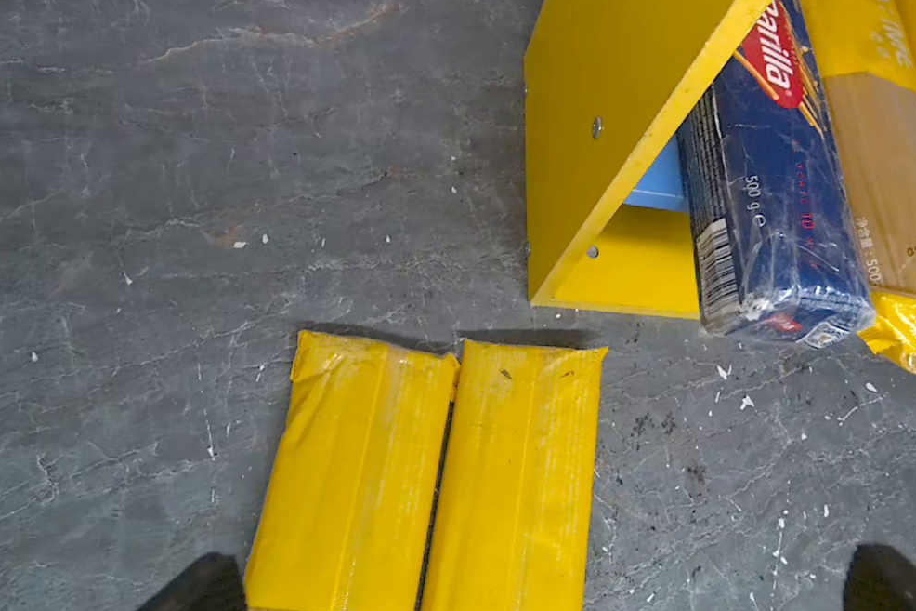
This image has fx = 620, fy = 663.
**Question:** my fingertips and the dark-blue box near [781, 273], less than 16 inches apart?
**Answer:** yes

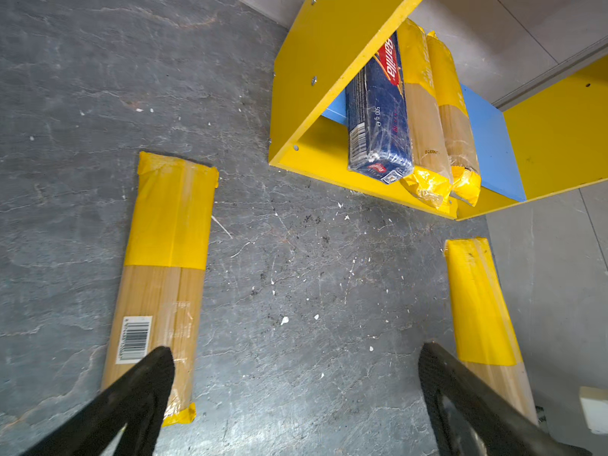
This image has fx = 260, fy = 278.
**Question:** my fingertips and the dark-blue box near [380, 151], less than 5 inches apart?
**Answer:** no

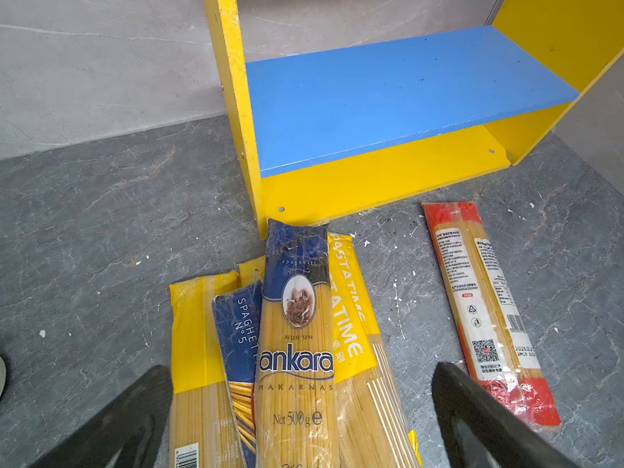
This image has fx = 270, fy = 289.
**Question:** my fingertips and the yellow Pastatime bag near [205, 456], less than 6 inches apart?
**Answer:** no

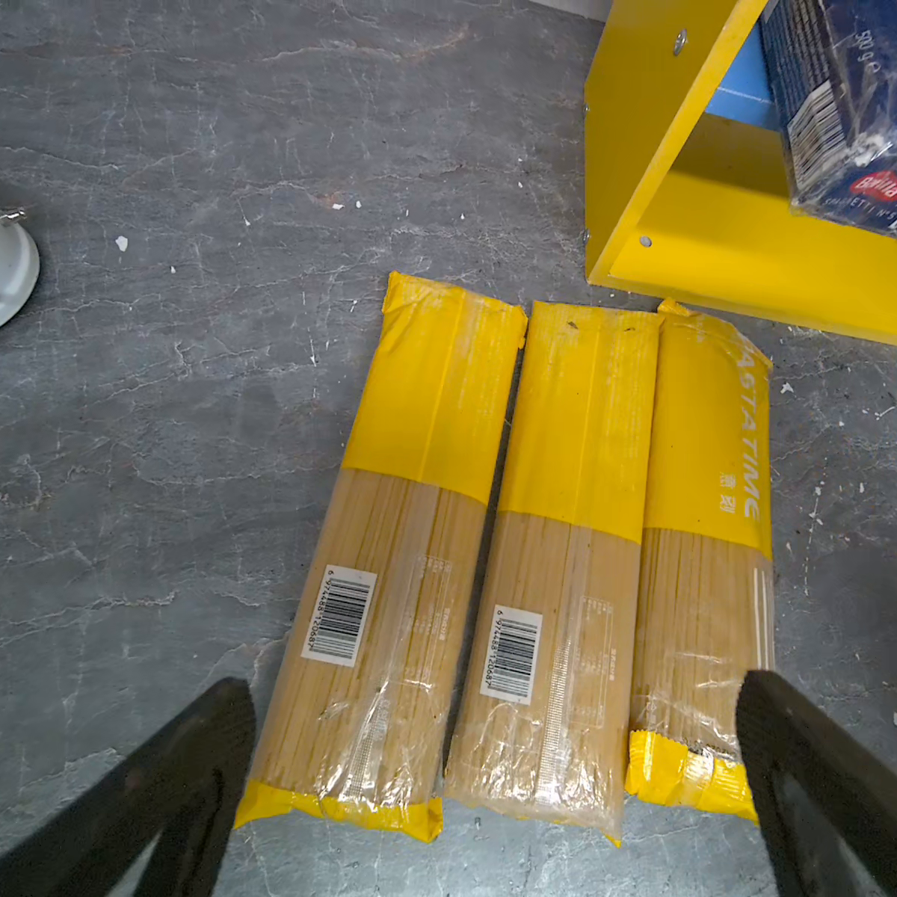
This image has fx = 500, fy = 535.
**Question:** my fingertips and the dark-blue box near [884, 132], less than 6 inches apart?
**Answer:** no

